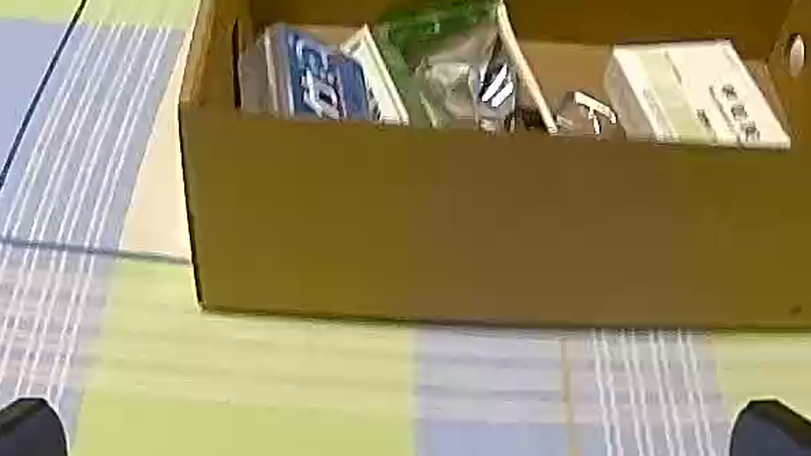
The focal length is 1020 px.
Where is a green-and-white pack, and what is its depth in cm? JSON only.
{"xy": [451, 43], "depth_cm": 53.7}
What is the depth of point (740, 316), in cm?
46.9
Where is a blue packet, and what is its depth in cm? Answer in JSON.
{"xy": [321, 86], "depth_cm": 43.8}
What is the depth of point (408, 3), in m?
0.59
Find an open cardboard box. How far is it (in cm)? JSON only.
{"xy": [546, 234], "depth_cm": 41.9}
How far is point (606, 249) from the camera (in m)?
0.43
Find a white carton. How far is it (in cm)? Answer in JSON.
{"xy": [696, 97], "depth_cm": 49.8}
